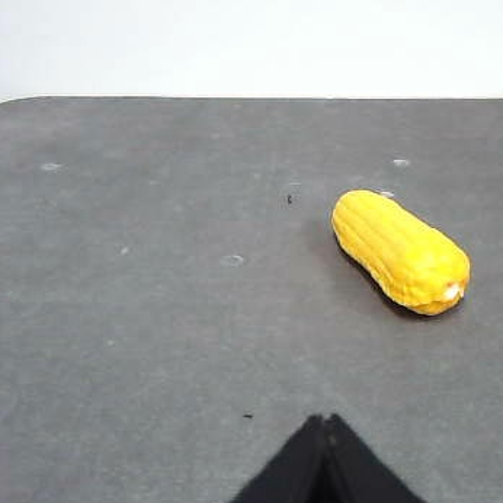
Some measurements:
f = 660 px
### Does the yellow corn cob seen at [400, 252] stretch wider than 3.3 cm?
yes

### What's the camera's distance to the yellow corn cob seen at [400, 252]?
Somewhere near 369 mm.

